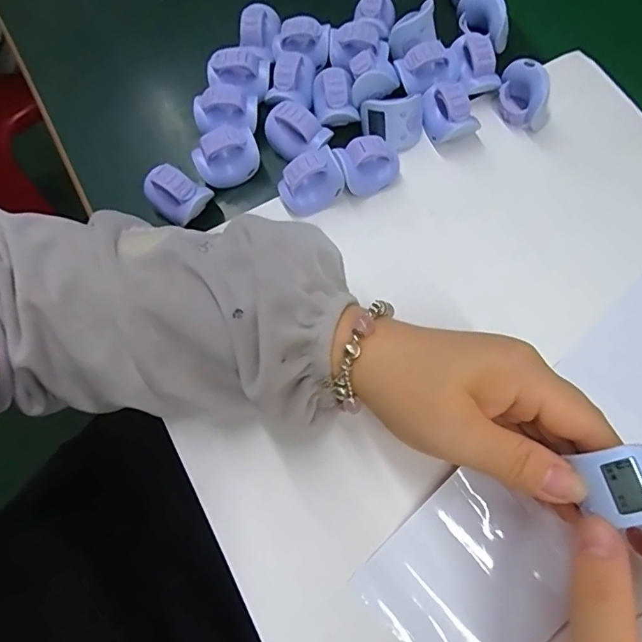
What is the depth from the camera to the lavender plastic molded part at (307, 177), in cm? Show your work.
Edges: (280, 198), (340, 168)
Real span across the view ≈ 4.2 cm
Span in pixels = √((340 - 280)² + (198 - 168)²) = 67 px
Focal length ≈ 500 px
Distance from the camera = focal length · real span / span in pixels = 500 · 4.2 / 67 = 31.3 cm
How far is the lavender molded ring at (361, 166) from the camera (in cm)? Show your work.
Edges: (345, 182), (398, 156)
Real span across the view ≈ 3.7 cm
Span in pixels = √((398 - 345)² + (182 - 156)²) = 59 px
Distance from the camera = focal length · real span / span in pixels = 500 · 3.7 / 59 = 31.4 cm
